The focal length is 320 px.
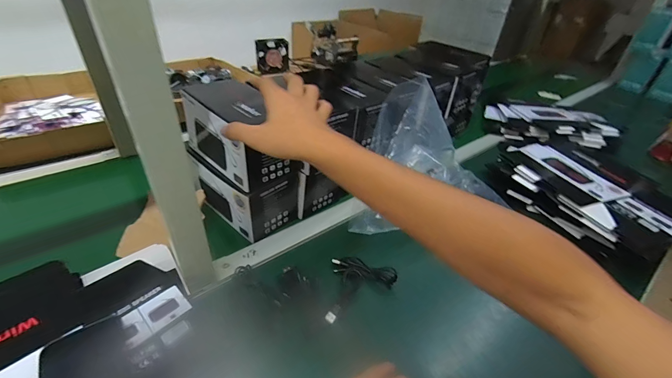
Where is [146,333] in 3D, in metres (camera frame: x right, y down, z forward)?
(-0.211, 0.161, 0.349)

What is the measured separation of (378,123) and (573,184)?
426 millimetres

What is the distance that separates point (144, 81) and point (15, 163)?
63.5 centimetres

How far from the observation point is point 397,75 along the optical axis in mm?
737

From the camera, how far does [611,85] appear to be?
1.48 m

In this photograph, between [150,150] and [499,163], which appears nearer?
[150,150]

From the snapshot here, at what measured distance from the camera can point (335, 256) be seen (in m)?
0.50

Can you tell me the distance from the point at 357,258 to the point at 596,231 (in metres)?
0.43

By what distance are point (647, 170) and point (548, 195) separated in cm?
58.9

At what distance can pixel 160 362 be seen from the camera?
330 millimetres

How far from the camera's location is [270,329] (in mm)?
400

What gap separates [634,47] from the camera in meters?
1.43

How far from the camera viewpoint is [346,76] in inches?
53.57

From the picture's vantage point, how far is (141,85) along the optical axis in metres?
0.28

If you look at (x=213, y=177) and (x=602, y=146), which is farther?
(x=602, y=146)

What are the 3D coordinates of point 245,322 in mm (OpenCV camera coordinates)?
(-114, 167, 396)

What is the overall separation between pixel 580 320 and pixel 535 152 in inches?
24.60

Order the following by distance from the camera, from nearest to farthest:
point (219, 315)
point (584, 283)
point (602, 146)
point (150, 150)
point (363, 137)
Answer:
1. point (584, 283)
2. point (150, 150)
3. point (219, 315)
4. point (363, 137)
5. point (602, 146)

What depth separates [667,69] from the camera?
1.36 metres

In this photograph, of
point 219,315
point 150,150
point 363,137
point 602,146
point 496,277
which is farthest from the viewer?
point 602,146

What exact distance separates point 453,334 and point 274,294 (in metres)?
0.25

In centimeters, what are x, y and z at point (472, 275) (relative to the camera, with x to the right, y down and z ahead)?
(12.3, 7.8, 28.8)

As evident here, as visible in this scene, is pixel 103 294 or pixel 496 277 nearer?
pixel 496 277
